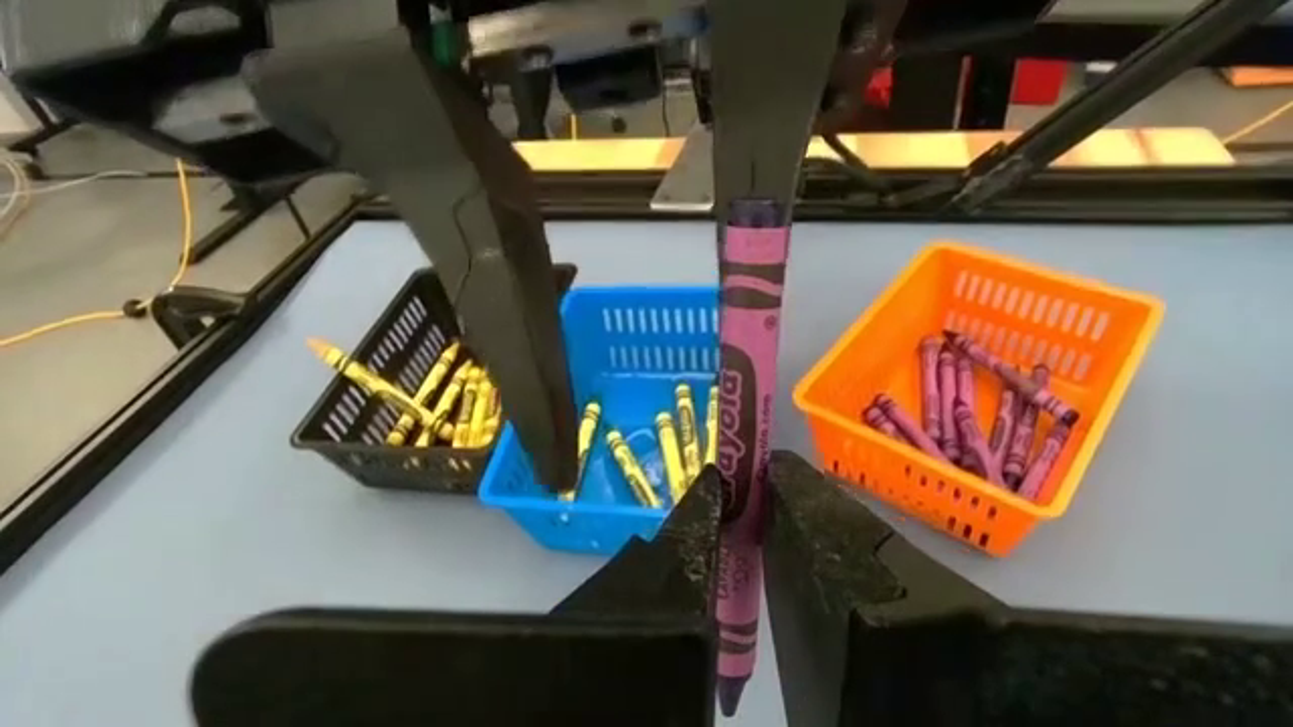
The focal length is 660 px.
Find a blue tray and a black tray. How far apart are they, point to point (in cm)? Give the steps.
Blue tray: at (615, 354), depth ≈ 39.4 cm
Black tray: at (384, 412), depth ≈ 37.5 cm
Difference in the image plane ≈ 13.6 cm
Depth difference = 39.4 - 37.5 = 1.9 cm
Distance = √(difference in the image plane² + depth difference²) = √(13.6² + 1.9²) = 13.7 cm
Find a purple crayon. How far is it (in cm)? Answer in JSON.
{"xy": [746, 437], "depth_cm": 9.9}
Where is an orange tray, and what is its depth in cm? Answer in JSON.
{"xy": [1051, 322], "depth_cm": 34.1}
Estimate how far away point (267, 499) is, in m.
0.365
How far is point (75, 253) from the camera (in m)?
2.592
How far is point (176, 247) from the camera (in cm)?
250.0
